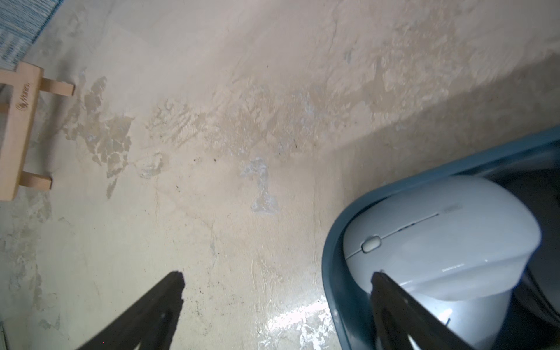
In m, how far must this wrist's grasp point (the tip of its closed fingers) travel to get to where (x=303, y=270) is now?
0.107

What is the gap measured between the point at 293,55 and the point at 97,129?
31.6cm

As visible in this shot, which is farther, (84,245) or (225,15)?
(84,245)

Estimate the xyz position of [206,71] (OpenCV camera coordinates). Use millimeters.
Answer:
(-84, -114, 236)

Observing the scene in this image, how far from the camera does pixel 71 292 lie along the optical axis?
317 mm

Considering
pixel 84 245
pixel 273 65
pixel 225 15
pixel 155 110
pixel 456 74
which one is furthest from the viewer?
pixel 84 245

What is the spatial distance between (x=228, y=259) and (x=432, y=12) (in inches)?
11.32

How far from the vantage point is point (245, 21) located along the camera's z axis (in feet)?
0.721

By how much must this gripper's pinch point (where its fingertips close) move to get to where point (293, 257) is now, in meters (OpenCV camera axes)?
(0.016, 0.028, 0.101)

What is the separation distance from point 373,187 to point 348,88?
8.7 centimetres

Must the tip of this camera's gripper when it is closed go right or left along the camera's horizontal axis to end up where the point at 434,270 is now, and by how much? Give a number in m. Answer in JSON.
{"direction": "right", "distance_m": 0.091}

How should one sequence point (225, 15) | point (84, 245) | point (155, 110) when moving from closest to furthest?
point (225, 15) < point (155, 110) < point (84, 245)

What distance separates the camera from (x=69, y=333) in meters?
0.316

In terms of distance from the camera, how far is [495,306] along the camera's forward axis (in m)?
0.128

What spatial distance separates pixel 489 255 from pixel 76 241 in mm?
489

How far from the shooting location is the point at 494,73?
148 mm

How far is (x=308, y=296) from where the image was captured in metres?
0.190

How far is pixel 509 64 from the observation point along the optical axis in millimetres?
145

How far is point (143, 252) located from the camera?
0.868ft

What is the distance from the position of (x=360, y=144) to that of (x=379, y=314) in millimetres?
127

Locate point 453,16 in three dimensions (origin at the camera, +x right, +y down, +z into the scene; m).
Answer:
(0.142, -0.117, 0.157)

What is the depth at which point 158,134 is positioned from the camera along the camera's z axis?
260 mm

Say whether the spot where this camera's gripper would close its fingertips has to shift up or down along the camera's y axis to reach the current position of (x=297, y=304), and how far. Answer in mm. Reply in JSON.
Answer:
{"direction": "down", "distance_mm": 70}

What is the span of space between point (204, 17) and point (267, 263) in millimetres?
278

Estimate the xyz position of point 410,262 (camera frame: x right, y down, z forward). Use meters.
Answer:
(0.082, 0.051, 0.120)

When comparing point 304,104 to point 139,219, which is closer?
point 304,104

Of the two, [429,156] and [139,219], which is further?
[139,219]
